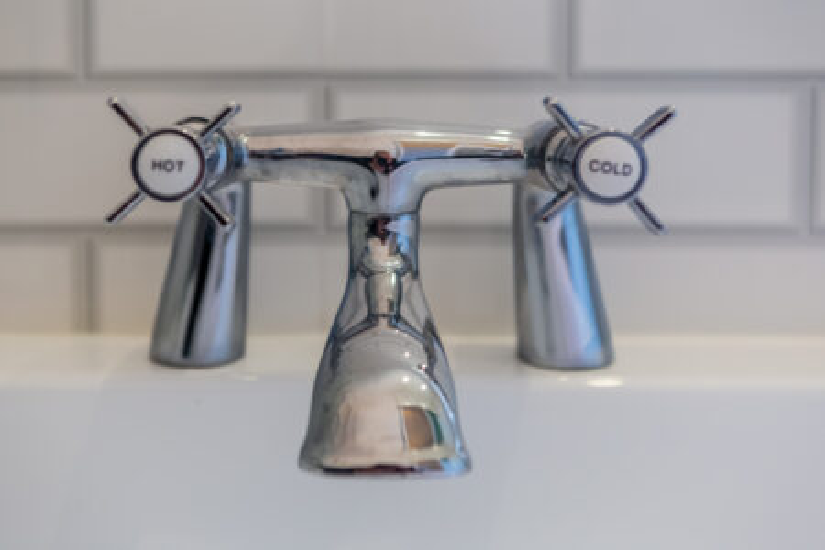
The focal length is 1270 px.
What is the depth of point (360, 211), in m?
0.59
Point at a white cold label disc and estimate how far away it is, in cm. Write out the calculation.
Location: (609, 167)
Endpoints: (580, 164), (640, 169)
Apparent size = √((640 − 580)² + (169 − 164)²) = 60 px
True size ≈ 2.6 cm
Depth = focal length × true size / apparent size = 1270 × 2.6 / 60 = 55.0 cm
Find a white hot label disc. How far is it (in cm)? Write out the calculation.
Location: (169, 165)
Endpoints: (134, 165), (202, 164)
Apparent size = √((202 − 134)² + (165 − 164)²) = 68 px
True size ≈ 3.0 cm
Depth = focal length × true size / apparent size = 1270 × 3.0 / 68 = 56.0 cm
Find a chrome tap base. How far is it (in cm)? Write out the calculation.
Location: (206, 286)
Endpoints: (189, 365), (230, 184)
Apparent size = √((230 − 189)² + (365 − 184)²) = 186 px
True size ≈ 9.9 cm
Depth = focal length × true size / apparent size = 1270 × 9.9 / 186 = 67.6 cm
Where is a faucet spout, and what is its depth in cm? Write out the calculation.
Location: (384, 367)
Endpoints: (382, 217), (385, 472)
Apparent size = √((385 − 382)² + (472 − 217)²) = 255 px
True size ≈ 9.9 cm
Depth = focal length × true size / apparent size = 1270 × 9.9 / 255 = 49.3 cm
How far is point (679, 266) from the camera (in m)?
0.75
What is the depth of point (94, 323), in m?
0.76
